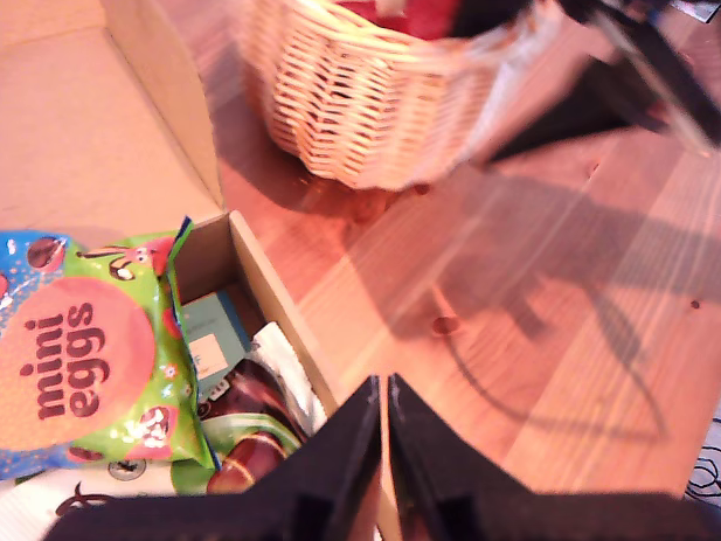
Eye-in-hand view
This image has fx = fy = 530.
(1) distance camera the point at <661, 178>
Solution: 388 mm.
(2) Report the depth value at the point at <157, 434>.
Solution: 205 mm.
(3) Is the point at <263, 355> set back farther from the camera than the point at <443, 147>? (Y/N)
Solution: N.
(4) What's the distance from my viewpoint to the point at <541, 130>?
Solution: 239 mm.
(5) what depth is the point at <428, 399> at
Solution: 286 mm.
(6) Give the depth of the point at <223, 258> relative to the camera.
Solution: 276 mm.
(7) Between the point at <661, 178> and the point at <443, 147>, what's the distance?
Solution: 205 mm.
